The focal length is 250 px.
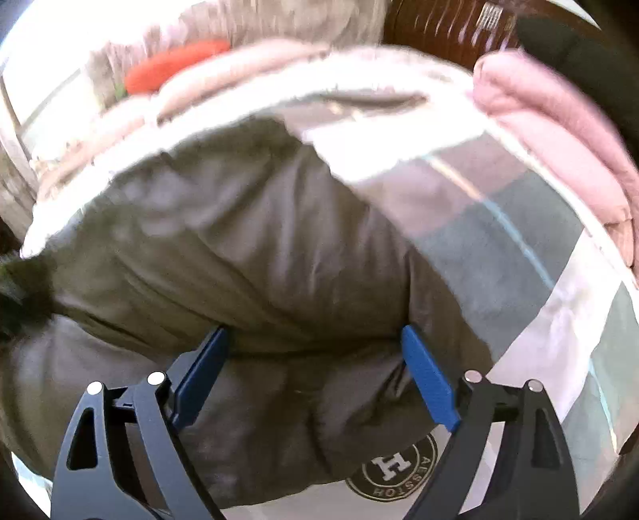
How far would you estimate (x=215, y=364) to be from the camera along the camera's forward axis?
9.8cm

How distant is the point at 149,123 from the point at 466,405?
1005mm

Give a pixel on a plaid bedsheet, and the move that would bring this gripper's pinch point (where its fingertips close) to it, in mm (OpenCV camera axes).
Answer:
[491, 224], offset (251, -97, 148)

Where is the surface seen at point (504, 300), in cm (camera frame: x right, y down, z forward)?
(21.9, 3.9, 21.8)

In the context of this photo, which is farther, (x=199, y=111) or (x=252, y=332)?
(x=199, y=111)

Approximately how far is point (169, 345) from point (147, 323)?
20 mm

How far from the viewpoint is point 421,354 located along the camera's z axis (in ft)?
0.31

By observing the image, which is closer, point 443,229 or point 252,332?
point 252,332

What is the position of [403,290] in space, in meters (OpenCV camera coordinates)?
(0.047, 0.013, 0.123)

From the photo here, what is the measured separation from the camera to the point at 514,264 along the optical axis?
0.24 m

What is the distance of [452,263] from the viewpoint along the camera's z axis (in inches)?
9.78

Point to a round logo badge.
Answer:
[393,472]

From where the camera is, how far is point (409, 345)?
0.11 meters

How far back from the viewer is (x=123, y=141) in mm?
580

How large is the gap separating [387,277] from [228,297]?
0.273 feet

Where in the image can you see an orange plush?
(172, 64)

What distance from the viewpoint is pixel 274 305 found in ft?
0.40

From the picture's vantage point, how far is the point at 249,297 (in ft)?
0.40

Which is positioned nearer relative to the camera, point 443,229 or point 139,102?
point 443,229

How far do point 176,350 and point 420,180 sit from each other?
36.4 centimetres
